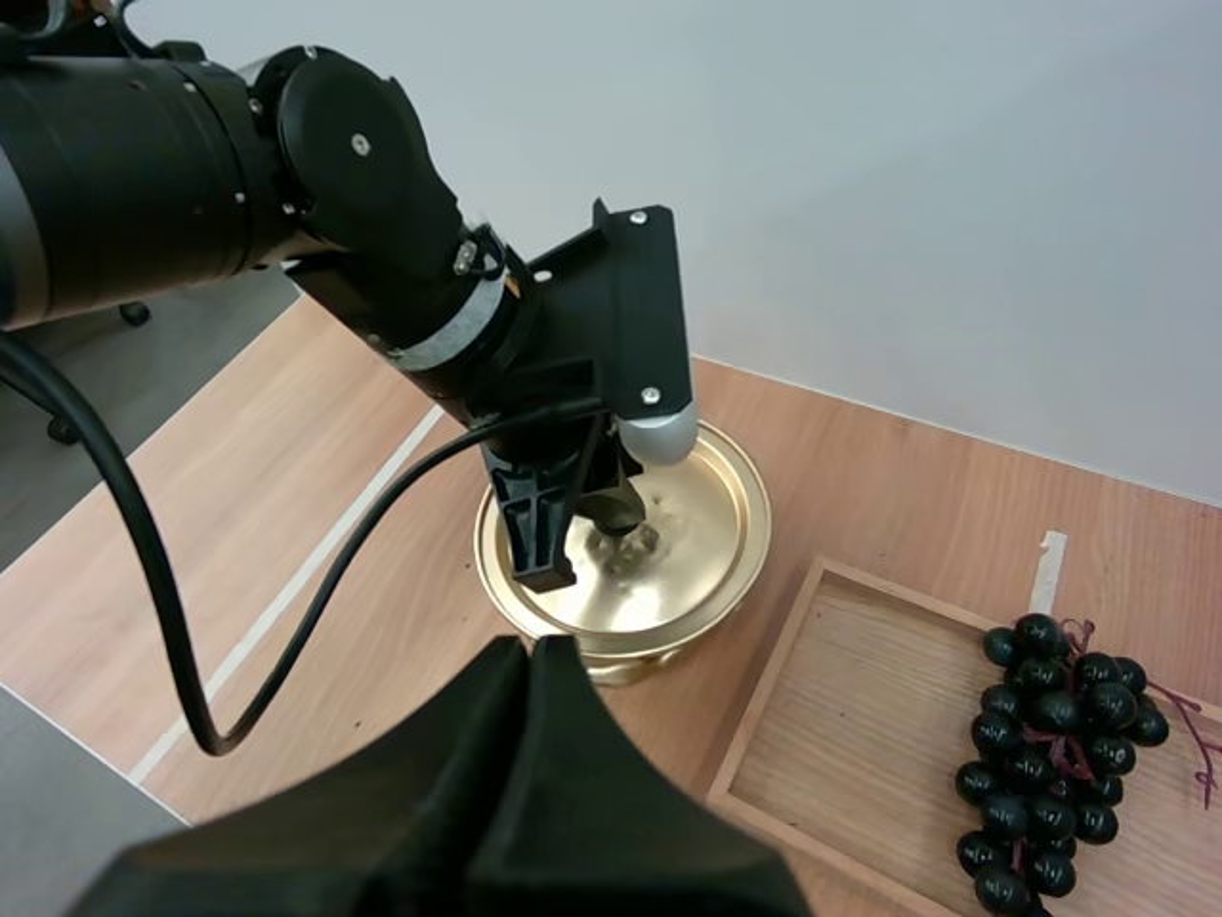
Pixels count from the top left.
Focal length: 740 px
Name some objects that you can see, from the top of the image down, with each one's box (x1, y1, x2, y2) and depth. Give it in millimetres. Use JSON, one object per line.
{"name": "gold pot lid", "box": [475, 424, 771, 659], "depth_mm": 413}
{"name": "wooden tray", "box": [708, 560, 1222, 917], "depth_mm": 396}
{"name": "black grape bunch", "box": [957, 613, 1169, 917], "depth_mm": 357}

